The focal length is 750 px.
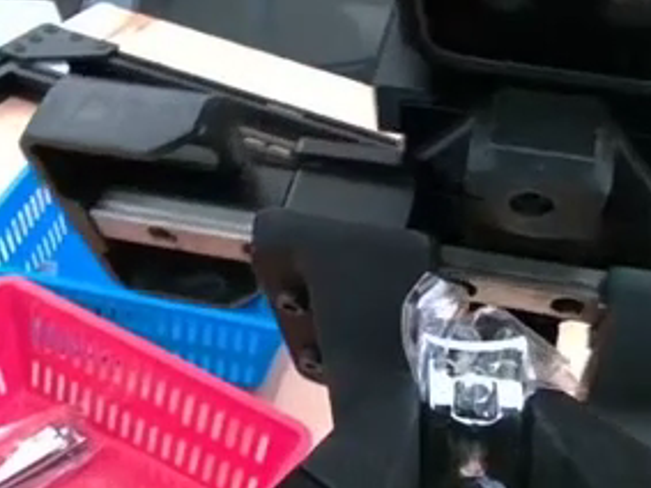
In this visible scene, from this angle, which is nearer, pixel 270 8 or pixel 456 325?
pixel 456 325

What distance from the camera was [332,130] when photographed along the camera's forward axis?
0.557 m

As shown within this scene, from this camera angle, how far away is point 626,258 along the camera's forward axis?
5.07 inches

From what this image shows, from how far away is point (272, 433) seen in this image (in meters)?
0.291

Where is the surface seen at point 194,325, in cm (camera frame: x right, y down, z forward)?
(-5.6, 3.6, 33.2)

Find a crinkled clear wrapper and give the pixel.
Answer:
[465, 371]

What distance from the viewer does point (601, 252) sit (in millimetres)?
130

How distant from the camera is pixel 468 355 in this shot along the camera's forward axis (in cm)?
10.6

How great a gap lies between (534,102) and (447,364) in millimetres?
47

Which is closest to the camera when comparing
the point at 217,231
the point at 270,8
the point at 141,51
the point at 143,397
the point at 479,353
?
the point at 479,353

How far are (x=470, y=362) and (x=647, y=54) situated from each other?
0.174 ft

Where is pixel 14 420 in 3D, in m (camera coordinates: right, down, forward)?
(-0.133, 0.077, 0.332)

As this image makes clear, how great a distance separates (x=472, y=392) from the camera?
100 mm

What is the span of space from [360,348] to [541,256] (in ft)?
0.129

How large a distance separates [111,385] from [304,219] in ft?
0.744

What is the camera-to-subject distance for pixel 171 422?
1.031 feet

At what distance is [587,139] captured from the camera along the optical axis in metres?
0.117

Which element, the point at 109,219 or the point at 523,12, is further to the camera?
the point at 109,219
